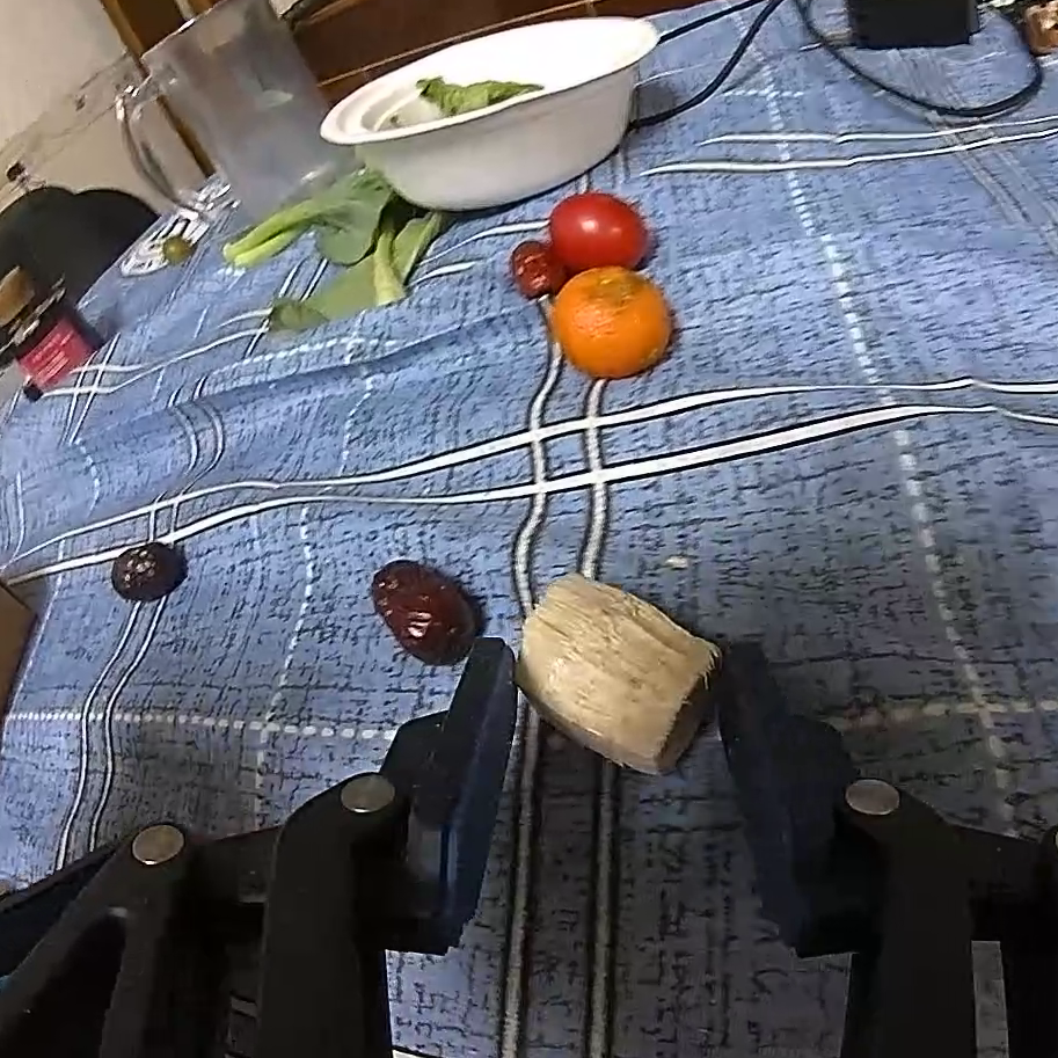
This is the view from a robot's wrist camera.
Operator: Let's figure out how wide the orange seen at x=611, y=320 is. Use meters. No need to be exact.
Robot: Approximately 0.03 meters.
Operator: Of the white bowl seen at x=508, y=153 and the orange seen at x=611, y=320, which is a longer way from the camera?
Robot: The more distant is the white bowl.
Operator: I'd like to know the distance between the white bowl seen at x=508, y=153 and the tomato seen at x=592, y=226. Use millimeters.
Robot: Looks like 68 millimeters.
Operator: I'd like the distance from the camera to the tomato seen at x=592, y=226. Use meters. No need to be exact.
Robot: Approximately 0.22 meters.
